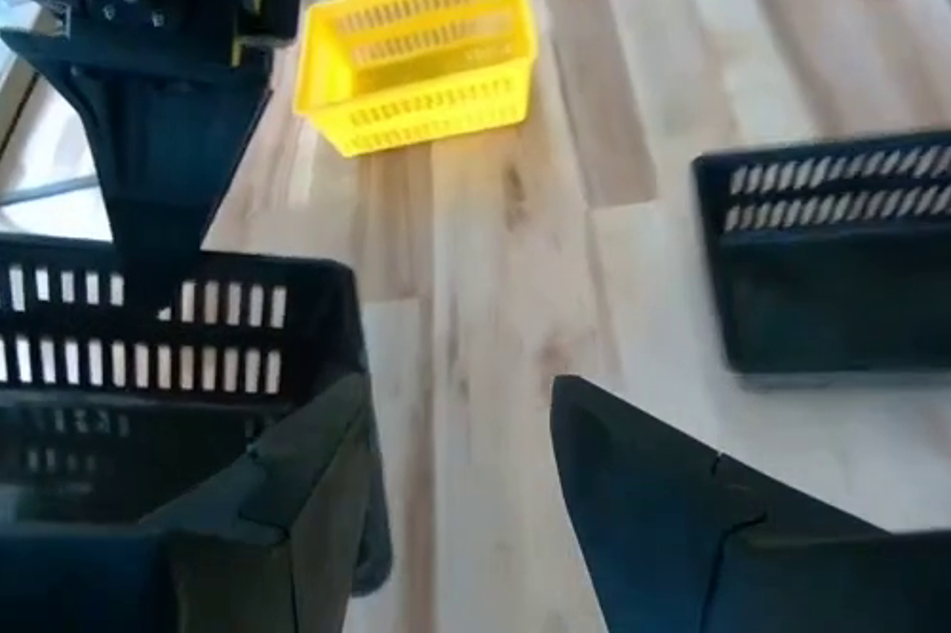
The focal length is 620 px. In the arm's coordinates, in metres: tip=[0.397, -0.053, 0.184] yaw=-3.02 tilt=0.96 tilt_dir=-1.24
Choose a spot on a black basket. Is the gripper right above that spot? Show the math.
Black basket: at (862, 232)
Going straight down, the gripper lands at: (571, 580)
Offset right in the image ≈ 0.164 m
Offset up in the image ≈ 0.150 m
Image right, in the arm's axes = (cos(yaw), sin(yaw)) = (cos(-3.02), sin(-3.02)) = (-0.993, -0.121)
Image up, in the arm's axes = (-sin(yaw), cos(yaw)) = (0.121, -0.993)
Move = offset right · image right + offset up · image up = 0.164 · (-0.993, -0.121) + 0.150 · (0.121, -0.993) = (-0.145, -0.169) m
Goal = tip + move = (0.397, -0.053) + (-0.145, -0.169) = (0.252, -0.222) m
Distance to move = √((-0.145)² + (-0.169)²) = 0.223 m
Lined up (within 0.02 m)? 0.223 ≥ 0.02, so no
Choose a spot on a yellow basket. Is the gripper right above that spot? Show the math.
Yellow basket: at (419, 44)
Going straight down, the gripper lands at: (571, 580)
Offset right in the image ≈ -0.061 m
Offset up in the image ≈ 0.368 m
Image right, in the arm's axes = (cos(yaw), sin(yaw)) = (cos(-3.02), sin(-3.02)) = (-0.993, -0.121)
Image up, in the arm's axes = (-sin(yaw), cos(yaw)) = (0.121, -0.993)
Move = offset right · image right + offset up · image up = -0.061 · (-0.993, -0.121) + 0.368 · (0.121, -0.993) = (0.105, -0.358) m
Goal = tip + move = (0.397, -0.053) + (0.105, -0.358) = (0.502, -0.411) m
Distance to move = √(0.105² + (-0.358)²) = 0.373 m
Lined up (within 0.02 m)? 0.373 ≥ 0.02, so no
